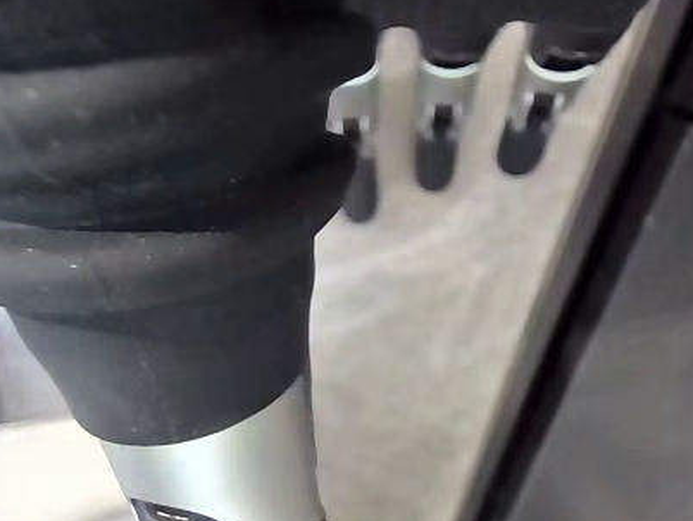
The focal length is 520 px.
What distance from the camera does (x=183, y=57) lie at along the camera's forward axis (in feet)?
0.16

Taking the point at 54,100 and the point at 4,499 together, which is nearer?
the point at 54,100

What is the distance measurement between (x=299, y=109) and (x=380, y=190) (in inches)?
3.45

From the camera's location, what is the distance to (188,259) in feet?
0.20

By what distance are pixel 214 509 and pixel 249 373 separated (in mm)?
28

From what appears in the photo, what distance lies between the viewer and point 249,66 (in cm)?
5.2

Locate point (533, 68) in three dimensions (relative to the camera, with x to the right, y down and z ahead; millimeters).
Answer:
(45, -46, 119)

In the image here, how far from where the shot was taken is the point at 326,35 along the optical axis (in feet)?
0.19

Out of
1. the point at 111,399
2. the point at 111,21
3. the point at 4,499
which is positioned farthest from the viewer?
the point at 4,499

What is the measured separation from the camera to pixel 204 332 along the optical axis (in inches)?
2.76

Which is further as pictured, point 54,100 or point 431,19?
point 431,19

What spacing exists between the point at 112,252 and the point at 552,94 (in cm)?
11.4

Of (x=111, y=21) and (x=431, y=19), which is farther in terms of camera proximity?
(x=431, y=19)

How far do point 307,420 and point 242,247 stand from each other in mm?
48

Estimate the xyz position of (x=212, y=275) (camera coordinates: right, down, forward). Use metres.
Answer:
(-0.015, 0.002, 0.062)

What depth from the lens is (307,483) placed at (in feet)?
0.34

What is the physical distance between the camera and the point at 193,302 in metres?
0.07

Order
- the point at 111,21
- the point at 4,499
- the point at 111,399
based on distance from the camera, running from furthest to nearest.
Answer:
the point at 4,499
the point at 111,399
the point at 111,21

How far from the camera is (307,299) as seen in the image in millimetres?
83

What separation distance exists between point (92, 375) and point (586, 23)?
3.66 inches

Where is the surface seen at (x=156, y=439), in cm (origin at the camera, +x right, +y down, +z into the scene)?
(-2.8, 2.6, 8.0)

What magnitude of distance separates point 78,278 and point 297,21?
0.118ft

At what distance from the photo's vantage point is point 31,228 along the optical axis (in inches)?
2.33
